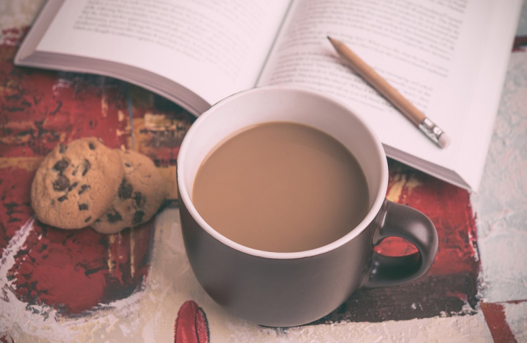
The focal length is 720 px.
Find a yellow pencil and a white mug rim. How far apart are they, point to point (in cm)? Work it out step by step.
Yellow pencil: pixel (392, 94), depth ≈ 41.2 cm
White mug rim: pixel (273, 254), depth ≈ 29.2 cm
Gap in the image plane ≈ 10.5 cm
Depth gap = 41.2 - 29.2 = 12.0 cm
Straight-line distance = √(gap in the image plane² + depth gap²) = √(10.5² + 12.0²) = 15.9 cm
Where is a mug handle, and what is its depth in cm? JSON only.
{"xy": [408, 232], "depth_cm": 31.5}
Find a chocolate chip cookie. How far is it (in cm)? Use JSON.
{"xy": [76, 183], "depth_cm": 36.7}
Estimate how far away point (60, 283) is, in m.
0.374
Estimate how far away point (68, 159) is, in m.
0.371
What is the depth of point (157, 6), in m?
0.447
